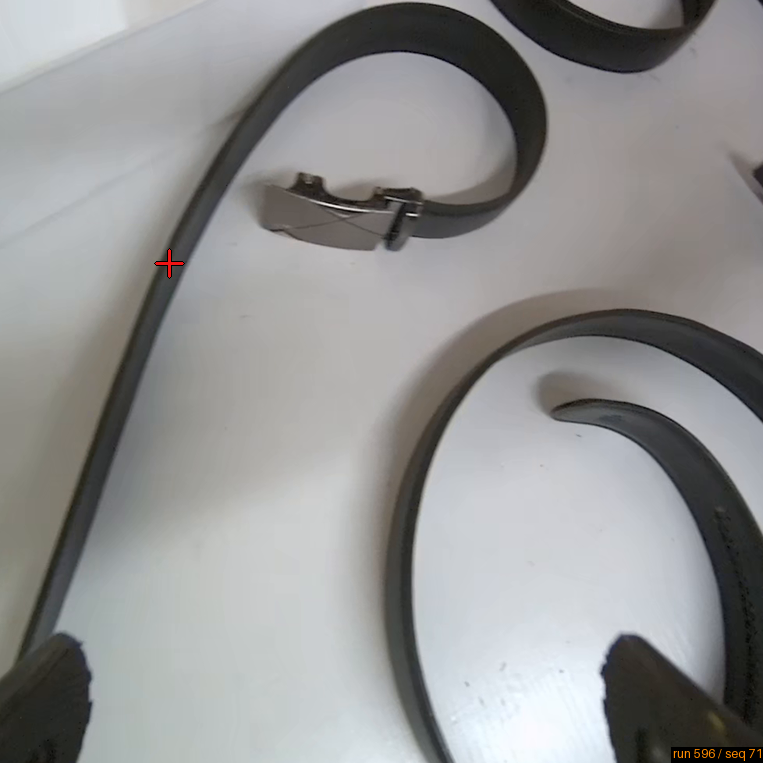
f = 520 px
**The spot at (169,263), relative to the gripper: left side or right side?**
left

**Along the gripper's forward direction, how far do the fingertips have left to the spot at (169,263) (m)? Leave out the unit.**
0.179

